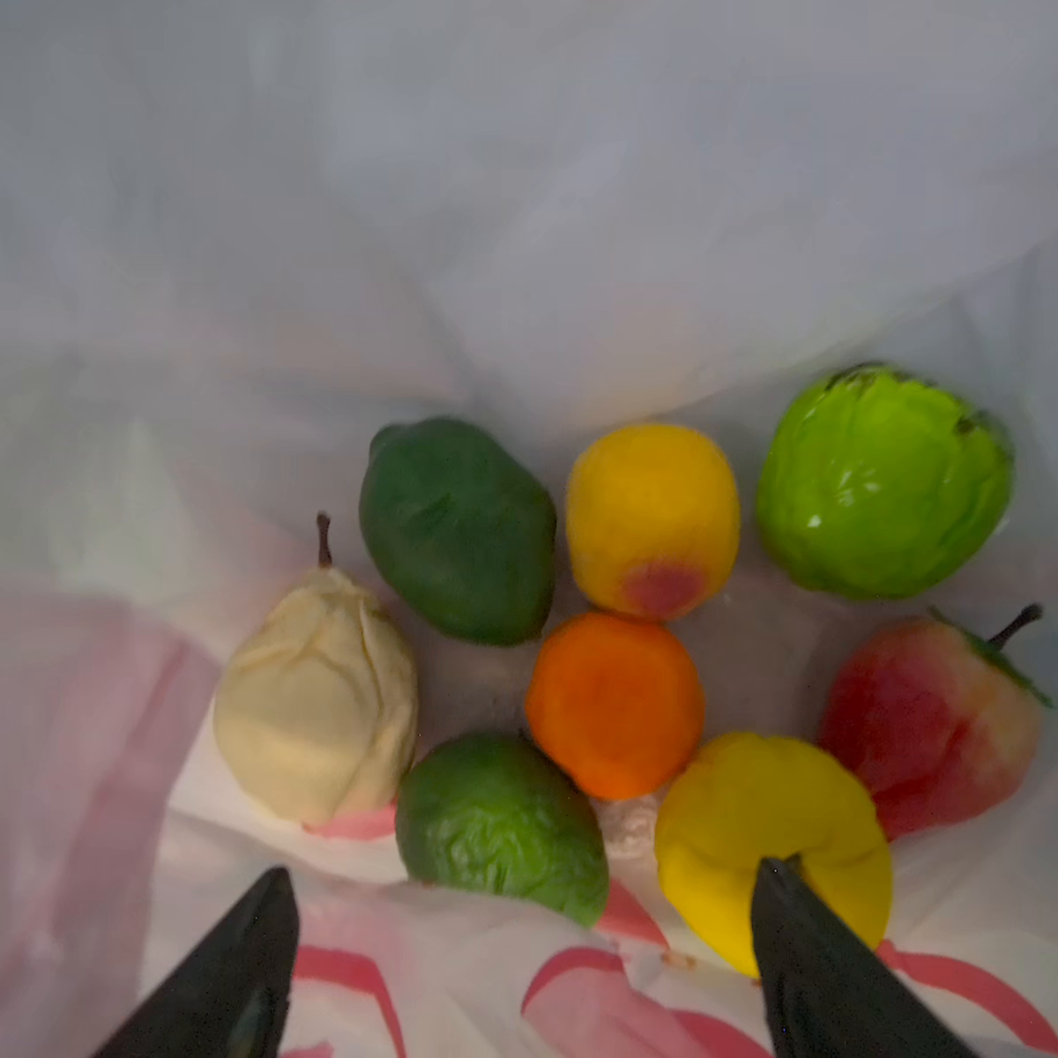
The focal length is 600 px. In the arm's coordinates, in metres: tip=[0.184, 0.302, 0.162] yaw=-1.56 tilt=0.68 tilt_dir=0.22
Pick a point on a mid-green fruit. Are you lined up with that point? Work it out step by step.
Mid-green fruit: at (499, 826)
Spot straight below the gripper: (565, 776)
Gap right in the image ~ -0.020 m
Gap up in the image ~ -0.013 m
Image right, in the arm's axes = (cos(yaw), sin(yaw)) = (cos(-1.56), sin(-1.56)) = (0.011, -1.000)
Image up, in the arm's axes = (-sin(yaw), cos(yaw)) = (1.000, 0.011)
Move = gap right * image right + gap up * image up = -0.020 * (0.011, -1.000) + (-0.013) * (1.000, 0.011) = (-0.013, 0.020) m
New position = tip + move = (0.184, 0.302) + (-0.013, 0.020) = (0.171, 0.322) m
Length of the move = sqrt((-0.013)**2 + 0.020**2) = 0.024 m
Lined up (within 0.02 m)? 0.024 >= 0.02, so no
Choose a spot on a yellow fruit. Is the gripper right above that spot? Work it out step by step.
Yellow fruit: at (772, 817)
Spot straight below the gripper: (565, 776)
Gap right in the image ~ 0.063 m
Gap up in the image ~ -0.007 m
Image right, in the arm's axes = (cos(yaw), sin(yaw)) = (cos(-1.56), sin(-1.56)) = (0.011, -1.000)
Image up, in the arm's axes = (-sin(yaw), cos(yaw)) = (1.000, 0.011)
Move = gap right * image right + gap up * image up = 0.063 * (0.011, -1.000) + (-0.007) * (1.000, 0.011) = (-0.006, -0.063) m
New position = tip + move = (0.184, 0.302) + (-0.006, -0.063) = (0.178, 0.239) m
Length of the move = sqrt((-0.006)**2 + (-0.063)**2) = 0.063 m
Lined up (within 0.02 m)? 0.063 >= 0.02, so no
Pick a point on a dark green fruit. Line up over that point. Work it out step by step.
Dark green fruit: at (455, 531)
Spot straight below the gripper: (565, 776)
Gap right in the image ~ -0.034 m
Gap up in the image ~ 0.077 m
Image right, in the arm's axes = (cos(yaw), sin(yaw)) = (cos(-1.56), sin(-1.56)) = (0.011, -1.000)
Image up, in the arm's axes = (-sin(yaw), cos(yaw)) = (1.000, 0.011)
Move = gap right * image right + gap up * image up = -0.034 * (0.011, -1.000) + 0.077 * (1.000, 0.011) = (0.077, 0.035) m
New position = tip + move = (0.184, 0.302) + (0.077, 0.035) = (0.261, 0.337) m
Length of the move = sqrt(0.077**2 + 0.035**2) = 0.085 m
Lined up before the move (within 0.02 m)? 0.085 >= 0.02, so no
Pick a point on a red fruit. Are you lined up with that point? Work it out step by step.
Red fruit: at (931, 716)
Spot straight below the gripper: (565, 776)
Gap right in the image ~ 0.117 m
Gap up in the image ~ 0.020 m
Image right, in the arm's axes = (cos(yaw), sin(yaw)) = (cos(-1.56), sin(-1.56)) = (0.011, -1.000)
Image up, in the arm's axes = (-sin(yaw), cos(yaw)) = (1.000, 0.011)
Move = gap right * image right + gap up * image up = 0.117 * (0.011, -1.000) + 0.020 * (1.000, 0.011) = (0.021, -0.117) m
New position = tip + move = (0.184, 0.302) + (0.021, -0.117) = (0.205, 0.185) m
Length of the move = sqrt(0.021**2 + (-0.117)**2) = 0.119 m
Lined up (within 0.02 m)? 0.119 >= 0.02, so no
